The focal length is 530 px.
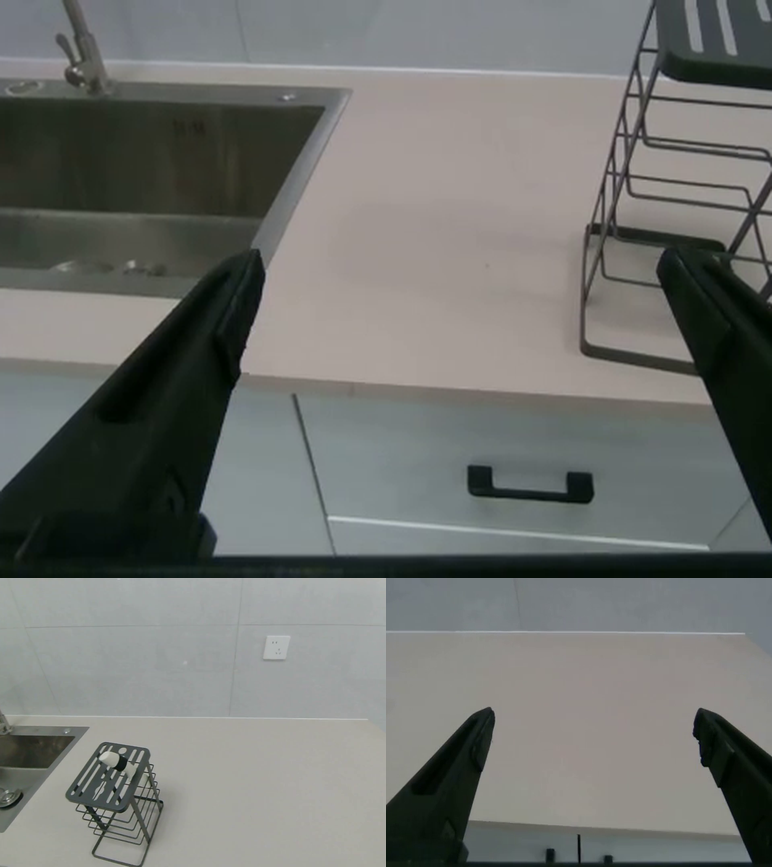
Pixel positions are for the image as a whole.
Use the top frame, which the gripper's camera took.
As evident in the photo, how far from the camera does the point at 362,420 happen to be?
362mm

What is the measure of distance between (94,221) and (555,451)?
686mm

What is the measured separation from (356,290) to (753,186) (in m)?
0.414

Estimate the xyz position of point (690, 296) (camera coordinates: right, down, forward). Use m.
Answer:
(0.065, 0.002, 0.107)

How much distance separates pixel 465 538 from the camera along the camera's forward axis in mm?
483

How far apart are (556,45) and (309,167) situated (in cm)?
42.0

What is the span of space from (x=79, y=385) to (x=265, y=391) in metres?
0.145

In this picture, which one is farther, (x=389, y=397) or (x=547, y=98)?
(x=547, y=98)

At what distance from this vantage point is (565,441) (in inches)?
14.23

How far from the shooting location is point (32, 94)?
0.699m

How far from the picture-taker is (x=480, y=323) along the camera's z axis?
357mm

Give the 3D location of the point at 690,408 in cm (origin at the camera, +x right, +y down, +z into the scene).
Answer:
(18.4, 7.2, 30.0)

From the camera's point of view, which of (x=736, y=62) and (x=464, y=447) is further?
(x=464, y=447)

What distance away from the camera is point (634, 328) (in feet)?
1.137

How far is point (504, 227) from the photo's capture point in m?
0.445

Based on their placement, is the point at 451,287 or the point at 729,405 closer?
the point at 729,405

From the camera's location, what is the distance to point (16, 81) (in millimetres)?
736

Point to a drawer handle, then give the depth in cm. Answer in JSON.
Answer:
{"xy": [528, 480], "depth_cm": 40.0}
